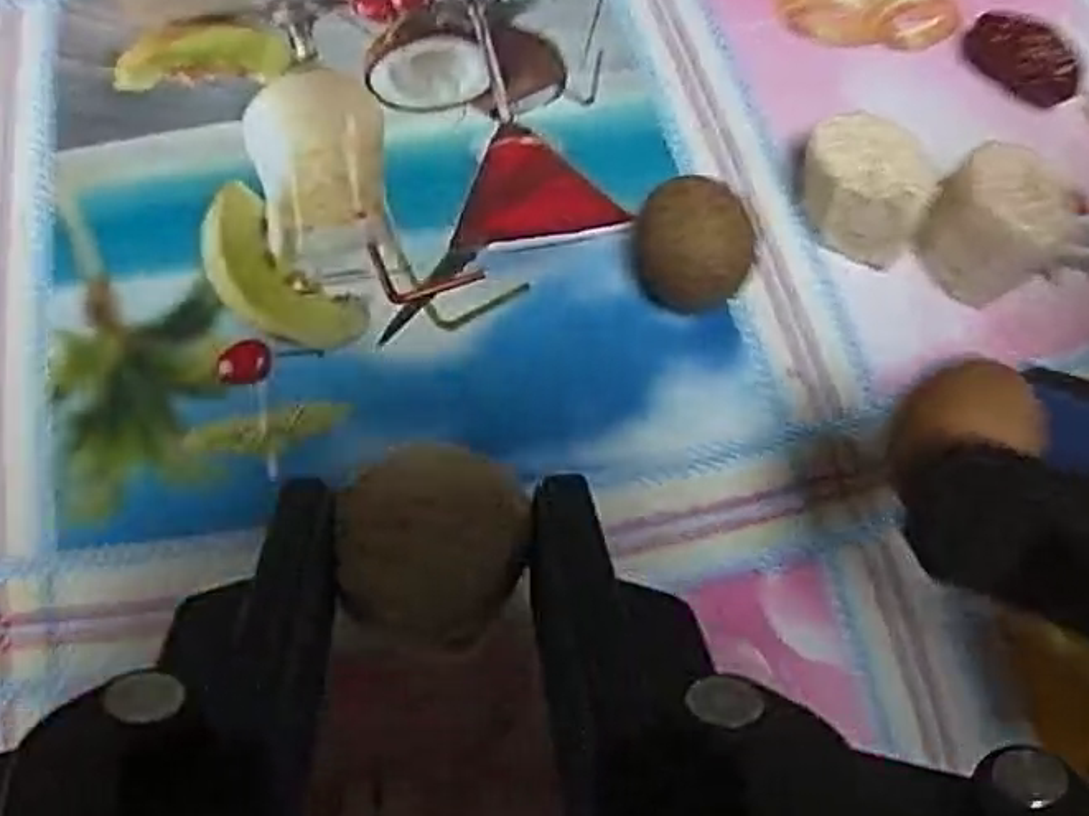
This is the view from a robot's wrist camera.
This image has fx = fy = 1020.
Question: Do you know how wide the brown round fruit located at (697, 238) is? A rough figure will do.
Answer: 2 centimetres

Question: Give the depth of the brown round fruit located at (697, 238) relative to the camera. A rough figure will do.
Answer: 16 centimetres

